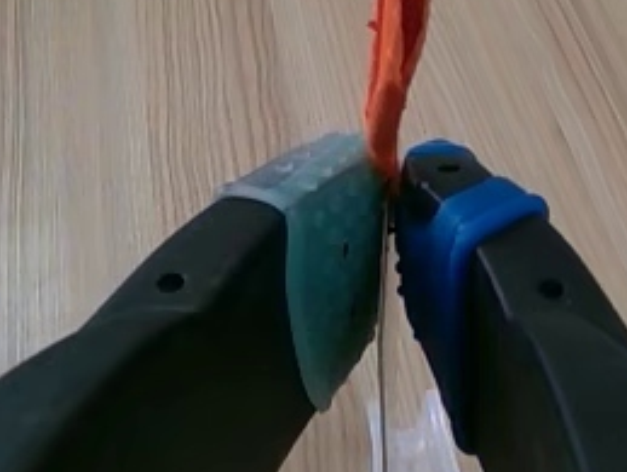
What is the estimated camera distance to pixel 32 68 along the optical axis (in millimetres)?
582

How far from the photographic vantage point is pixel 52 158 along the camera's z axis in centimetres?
54.1

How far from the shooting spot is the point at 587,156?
0.494 metres

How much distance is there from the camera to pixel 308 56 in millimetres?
559

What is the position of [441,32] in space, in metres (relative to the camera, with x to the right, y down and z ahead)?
(0.077, -0.122, 0.557)

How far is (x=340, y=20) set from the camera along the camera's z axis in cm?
57.1

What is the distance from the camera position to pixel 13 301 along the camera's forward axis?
0.494 metres

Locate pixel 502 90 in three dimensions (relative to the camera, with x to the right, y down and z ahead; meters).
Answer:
(0.107, -0.082, 0.527)

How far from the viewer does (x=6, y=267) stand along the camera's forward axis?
506 millimetres

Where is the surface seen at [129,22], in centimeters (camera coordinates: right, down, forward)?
(-11.0, -13.0, 59.4)

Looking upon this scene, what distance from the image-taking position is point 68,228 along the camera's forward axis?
51.5cm

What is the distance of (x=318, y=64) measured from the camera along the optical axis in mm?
555
